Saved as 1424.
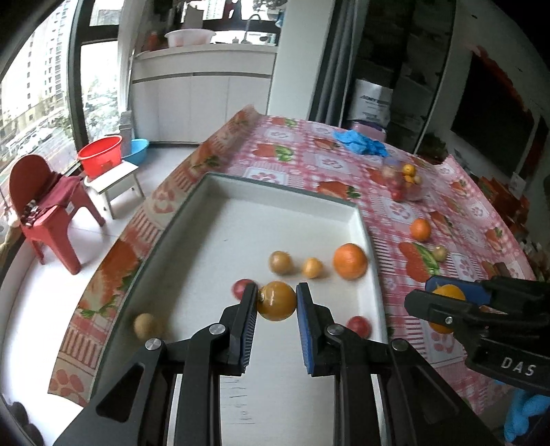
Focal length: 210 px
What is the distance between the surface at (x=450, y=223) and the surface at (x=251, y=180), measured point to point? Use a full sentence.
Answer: Measured in 3D, the distance from the surface at (x=450, y=223) to the surface at (x=251, y=180) is 43.8 cm.
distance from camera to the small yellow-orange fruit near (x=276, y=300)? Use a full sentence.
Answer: The camera is separated from the small yellow-orange fruit near (x=276, y=300) by 10.7 cm.
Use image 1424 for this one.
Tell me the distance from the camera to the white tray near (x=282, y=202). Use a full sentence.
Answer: The distance between the lens and the white tray near (x=282, y=202) is 28.3 cm.
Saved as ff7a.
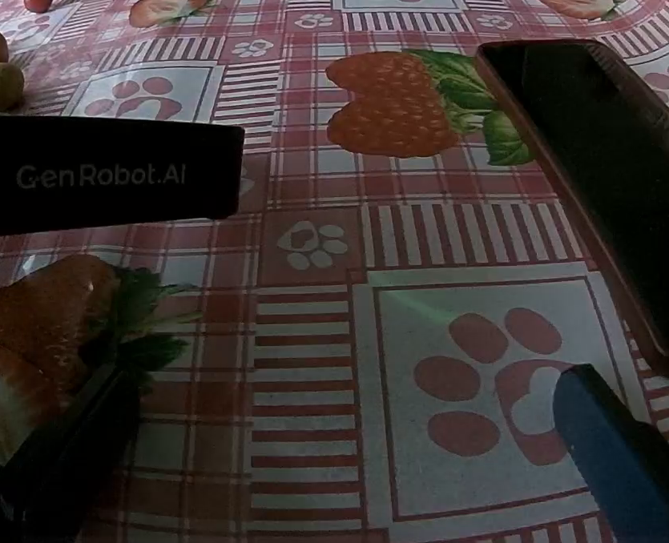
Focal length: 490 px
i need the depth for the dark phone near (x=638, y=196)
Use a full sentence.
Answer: From the viewpoint of this photo, the dark phone near (x=638, y=196) is 13.9 cm away.
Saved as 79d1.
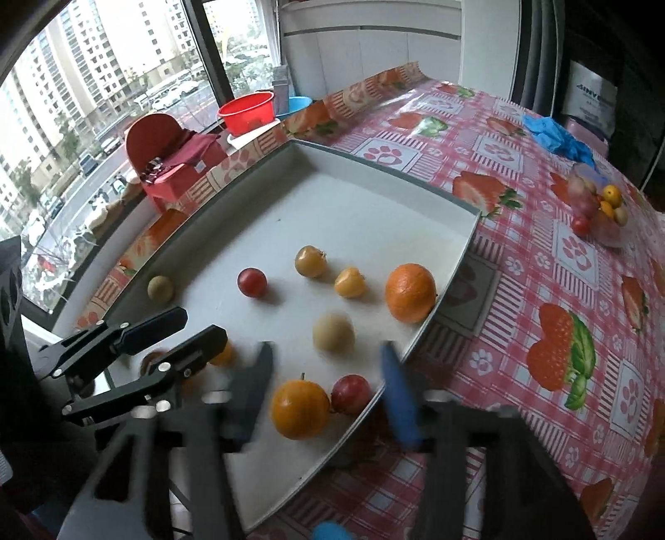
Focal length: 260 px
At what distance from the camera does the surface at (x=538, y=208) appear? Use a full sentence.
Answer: Seen from the camera, the surface at (x=538, y=208) lies at a depth of 20.6 cm.
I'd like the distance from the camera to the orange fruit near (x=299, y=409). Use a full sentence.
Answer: Relative to the camera, the orange fruit near (x=299, y=409) sits at a depth of 12.0 cm.
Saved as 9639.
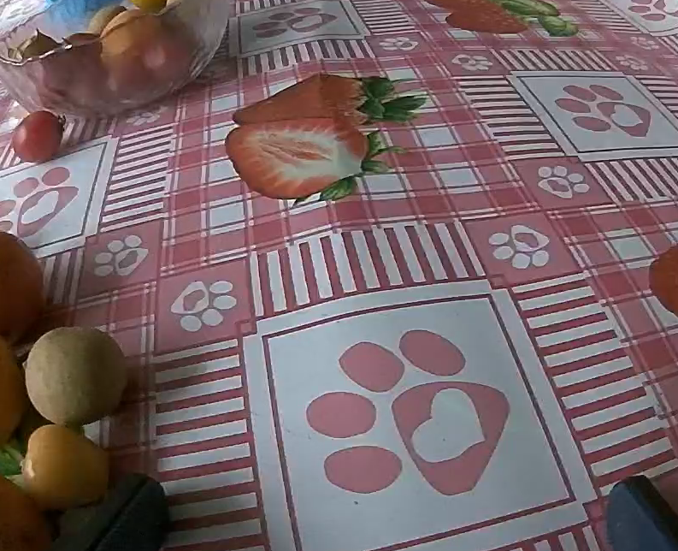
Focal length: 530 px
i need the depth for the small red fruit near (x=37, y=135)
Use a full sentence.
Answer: The small red fruit near (x=37, y=135) sits 20.3 cm from the camera.
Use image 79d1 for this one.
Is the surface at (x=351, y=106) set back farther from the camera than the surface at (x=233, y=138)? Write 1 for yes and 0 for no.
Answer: 0
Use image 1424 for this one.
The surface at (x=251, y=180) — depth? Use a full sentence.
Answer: The surface at (x=251, y=180) lies at roughly 26.8 cm from the camera.
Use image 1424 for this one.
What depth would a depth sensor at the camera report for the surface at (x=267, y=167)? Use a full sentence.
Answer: The estimated depth of the surface at (x=267, y=167) from the camera is 37.3 cm.
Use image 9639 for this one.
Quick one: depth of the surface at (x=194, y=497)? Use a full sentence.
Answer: From the look of it, the surface at (x=194, y=497) is 11.2 cm from the camera.
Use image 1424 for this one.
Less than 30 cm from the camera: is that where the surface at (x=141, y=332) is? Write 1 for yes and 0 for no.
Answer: 1
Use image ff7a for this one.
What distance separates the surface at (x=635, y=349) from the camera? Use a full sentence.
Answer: The distance from the camera to the surface at (x=635, y=349) comes out to 11.9 cm.
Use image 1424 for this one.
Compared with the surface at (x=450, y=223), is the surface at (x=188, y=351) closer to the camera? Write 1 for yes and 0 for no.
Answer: 1
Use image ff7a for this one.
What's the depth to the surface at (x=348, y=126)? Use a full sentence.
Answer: The camera sees the surface at (x=348, y=126) at a depth of 17.7 cm.
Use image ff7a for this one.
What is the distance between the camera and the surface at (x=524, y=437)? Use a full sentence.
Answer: The camera depth at the surface at (x=524, y=437) is 10.8 cm.
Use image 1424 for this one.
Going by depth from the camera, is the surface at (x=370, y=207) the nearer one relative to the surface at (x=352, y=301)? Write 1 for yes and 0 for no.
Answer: 0
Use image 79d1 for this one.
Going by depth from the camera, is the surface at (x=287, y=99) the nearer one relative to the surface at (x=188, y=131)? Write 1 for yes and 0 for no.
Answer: 0
